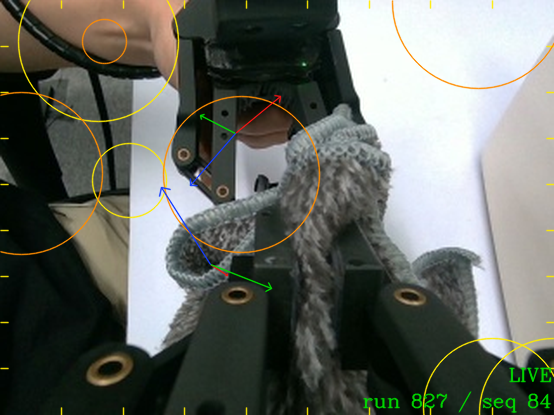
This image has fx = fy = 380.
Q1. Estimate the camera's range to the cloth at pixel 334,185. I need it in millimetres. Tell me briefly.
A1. I'd estimate 88 millimeters.

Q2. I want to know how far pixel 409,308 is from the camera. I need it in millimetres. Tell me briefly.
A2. Its depth is about 67 millimeters.

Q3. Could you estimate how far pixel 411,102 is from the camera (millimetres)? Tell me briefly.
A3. I'd estimate 369 millimeters.

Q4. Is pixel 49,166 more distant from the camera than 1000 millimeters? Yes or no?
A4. No

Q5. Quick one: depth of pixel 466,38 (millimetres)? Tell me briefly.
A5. Roughly 423 millimeters.

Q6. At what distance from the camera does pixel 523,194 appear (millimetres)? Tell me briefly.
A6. Pixel 523,194 sits about 246 millimeters away.

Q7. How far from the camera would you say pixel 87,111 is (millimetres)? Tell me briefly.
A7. I'd estimate 1317 millimeters.

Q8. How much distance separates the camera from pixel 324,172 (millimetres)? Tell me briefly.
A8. Pixel 324,172 sits about 89 millimeters away.

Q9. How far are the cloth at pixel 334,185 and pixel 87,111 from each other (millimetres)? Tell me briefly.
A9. They're about 1451 millimeters apart.

